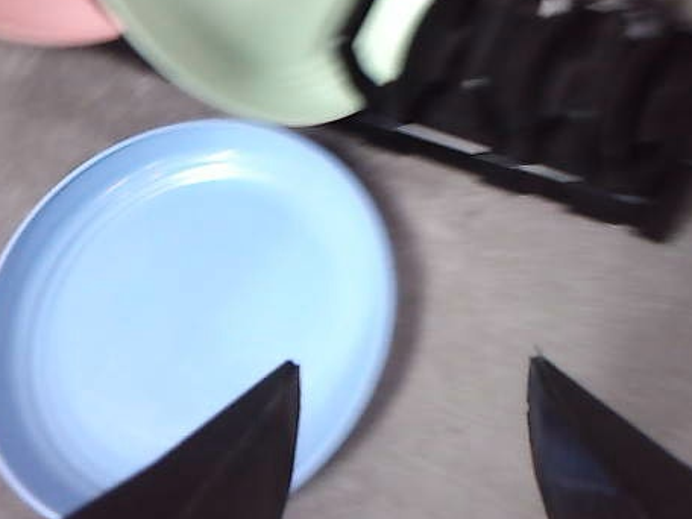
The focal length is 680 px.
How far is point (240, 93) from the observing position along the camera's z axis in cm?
32.0

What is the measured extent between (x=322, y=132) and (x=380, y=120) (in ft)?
0.151

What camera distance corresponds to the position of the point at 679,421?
291mm

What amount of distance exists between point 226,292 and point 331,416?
0.282 ft

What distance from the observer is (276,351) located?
336 millimetres

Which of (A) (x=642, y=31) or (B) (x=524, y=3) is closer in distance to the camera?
(A) (x=642, y=31)

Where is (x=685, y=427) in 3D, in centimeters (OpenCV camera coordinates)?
(14.6, 7.3, 28.9)

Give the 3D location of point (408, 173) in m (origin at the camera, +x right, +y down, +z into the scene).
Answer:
(0.033, -0.046, 0.360)

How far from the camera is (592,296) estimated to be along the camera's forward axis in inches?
12.46

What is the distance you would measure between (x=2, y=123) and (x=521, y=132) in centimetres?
30.8

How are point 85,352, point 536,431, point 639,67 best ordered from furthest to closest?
point 85,352 → point 639,67 → point 536,431

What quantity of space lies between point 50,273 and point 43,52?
159mm

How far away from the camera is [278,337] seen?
1.111 ft

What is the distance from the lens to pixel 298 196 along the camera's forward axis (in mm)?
358

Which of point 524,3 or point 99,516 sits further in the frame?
point 524,3

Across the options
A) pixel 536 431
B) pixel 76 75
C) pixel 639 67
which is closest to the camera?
pixel 536 431

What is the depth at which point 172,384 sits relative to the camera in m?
0.340

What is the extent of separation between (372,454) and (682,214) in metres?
0.186

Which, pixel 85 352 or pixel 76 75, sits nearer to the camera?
pixel 85 352

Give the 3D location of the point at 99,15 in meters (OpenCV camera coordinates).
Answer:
(-0.138, -0.137, 0.393)

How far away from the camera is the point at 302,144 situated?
0.346 m

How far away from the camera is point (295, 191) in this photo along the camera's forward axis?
35.8 cm

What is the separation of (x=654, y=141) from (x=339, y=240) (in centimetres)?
16.2
